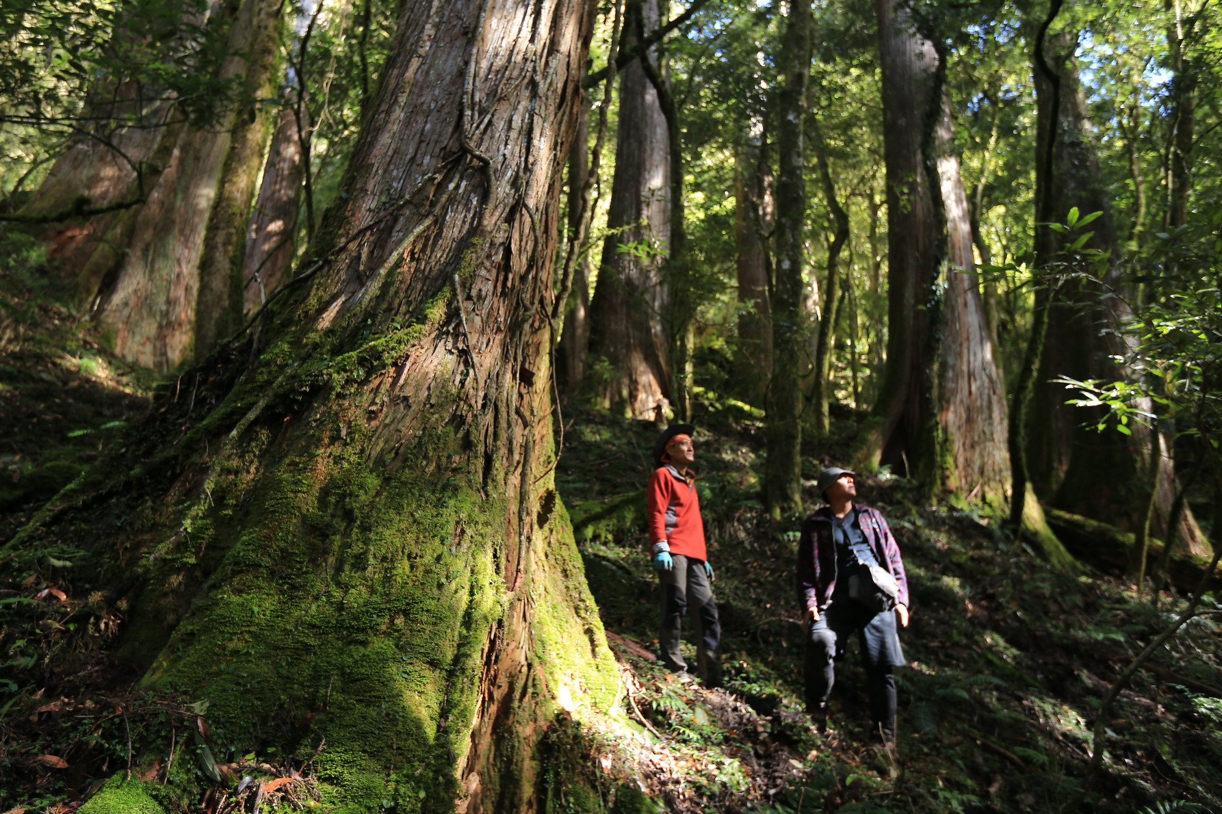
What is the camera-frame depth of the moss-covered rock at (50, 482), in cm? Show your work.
Opposite edges: (27, 498), (80, 465)
Actual size across the line of sight ~ 37.8 cm
Size in the image = sqrt((80 - 27)**2 + (498 - 465)**2) = 62 px
Focal length ~ 720 px
Depth = focal length * actual size / size in the image = 720 * 37.8 / 62 = 439.0 cm
